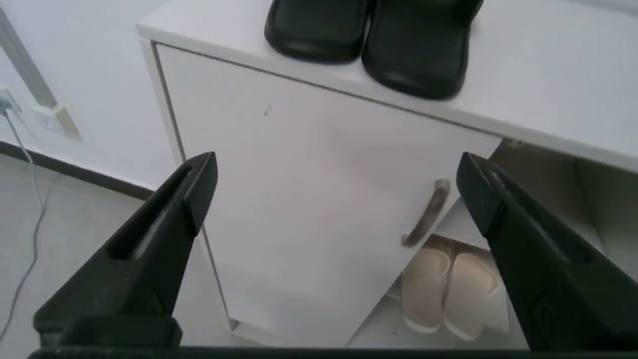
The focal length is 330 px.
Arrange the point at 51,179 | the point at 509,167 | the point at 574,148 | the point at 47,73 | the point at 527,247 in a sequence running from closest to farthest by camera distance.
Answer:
the point at 527,247, the point at 574,148, the point at 509,167, the point at 47,73, the point at 51,179

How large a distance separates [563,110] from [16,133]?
1.35 m

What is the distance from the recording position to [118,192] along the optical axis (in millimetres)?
1068

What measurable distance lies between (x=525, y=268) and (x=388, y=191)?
23.6 centimetres

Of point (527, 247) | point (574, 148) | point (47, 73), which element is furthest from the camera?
point (47, 73)

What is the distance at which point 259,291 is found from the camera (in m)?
0.63

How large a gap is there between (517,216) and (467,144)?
0.618 feet

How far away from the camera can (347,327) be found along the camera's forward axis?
2.150 feet

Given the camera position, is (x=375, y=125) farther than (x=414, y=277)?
No

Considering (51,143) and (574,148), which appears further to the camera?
(51,143)

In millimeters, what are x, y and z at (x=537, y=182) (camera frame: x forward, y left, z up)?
(550, -383, -12)

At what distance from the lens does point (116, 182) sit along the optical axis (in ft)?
3.38

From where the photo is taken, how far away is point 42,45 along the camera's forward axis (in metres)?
0.72

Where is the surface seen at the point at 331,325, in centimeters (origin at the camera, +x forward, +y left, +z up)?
(68.1, -3.2, -31.7)

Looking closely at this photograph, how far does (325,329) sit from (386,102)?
0.60 m

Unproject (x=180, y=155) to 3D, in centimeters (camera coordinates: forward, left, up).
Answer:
(35.8, 15.0, 2.4)

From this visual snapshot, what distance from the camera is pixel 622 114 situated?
0.978 ft

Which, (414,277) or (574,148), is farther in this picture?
(414,277)

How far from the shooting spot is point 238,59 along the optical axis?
10.18 inches

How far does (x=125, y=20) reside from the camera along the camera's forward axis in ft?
2.06

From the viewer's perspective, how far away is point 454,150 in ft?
0.89

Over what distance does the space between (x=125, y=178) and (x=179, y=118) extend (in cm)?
84.5

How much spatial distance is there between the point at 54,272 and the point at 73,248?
0.08 m
